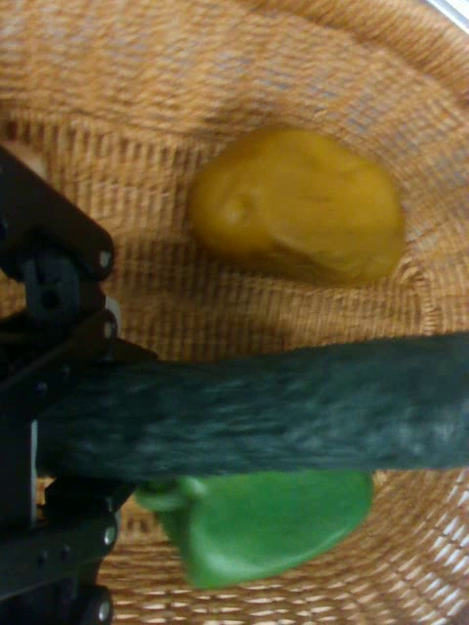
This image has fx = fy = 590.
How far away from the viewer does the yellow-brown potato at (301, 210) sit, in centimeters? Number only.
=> 21.1
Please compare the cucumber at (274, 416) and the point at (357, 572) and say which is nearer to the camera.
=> cucumber at (274, 416)
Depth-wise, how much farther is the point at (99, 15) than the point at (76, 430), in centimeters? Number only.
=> 7.0
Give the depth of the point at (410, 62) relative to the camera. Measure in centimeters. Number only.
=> 23.1
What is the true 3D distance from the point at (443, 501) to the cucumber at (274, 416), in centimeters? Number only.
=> 15.8
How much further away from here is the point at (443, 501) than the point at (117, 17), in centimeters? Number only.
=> 4.5
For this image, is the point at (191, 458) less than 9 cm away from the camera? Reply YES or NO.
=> NO
